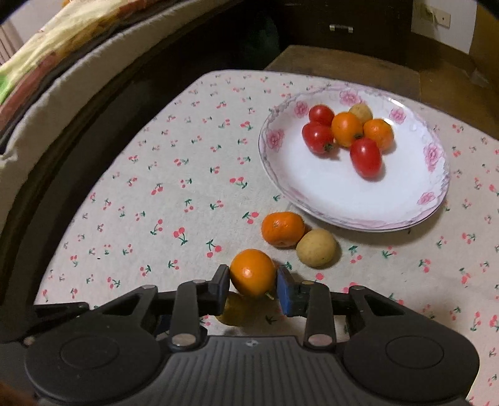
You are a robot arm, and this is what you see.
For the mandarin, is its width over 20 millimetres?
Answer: Yes
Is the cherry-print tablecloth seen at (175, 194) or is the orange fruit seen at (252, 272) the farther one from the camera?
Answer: The cherry-print tablecloth
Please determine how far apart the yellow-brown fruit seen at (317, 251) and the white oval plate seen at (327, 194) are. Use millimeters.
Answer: Approx. 63 millimetres
